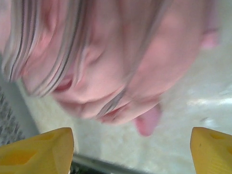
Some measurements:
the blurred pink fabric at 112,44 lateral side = left
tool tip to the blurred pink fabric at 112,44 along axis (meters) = 0.067
